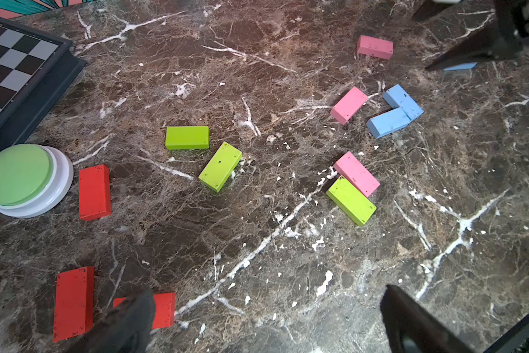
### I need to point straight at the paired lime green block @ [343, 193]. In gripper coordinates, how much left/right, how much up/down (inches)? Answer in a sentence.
It's 4.1in to the right and 3.4in down in the gripper's frame.

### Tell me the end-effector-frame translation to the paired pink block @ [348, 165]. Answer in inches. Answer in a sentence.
The hand-frame displacement from the fingertips to the paired pink block @ [348, 165] is 4.5in to the right, 2.5in down and 9.1in forward.

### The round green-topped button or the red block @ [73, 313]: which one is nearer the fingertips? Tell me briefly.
Should be the red block.

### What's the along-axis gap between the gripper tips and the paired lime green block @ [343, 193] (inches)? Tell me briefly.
Estimated 7.9in.

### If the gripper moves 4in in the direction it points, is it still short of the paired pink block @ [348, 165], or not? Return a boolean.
True

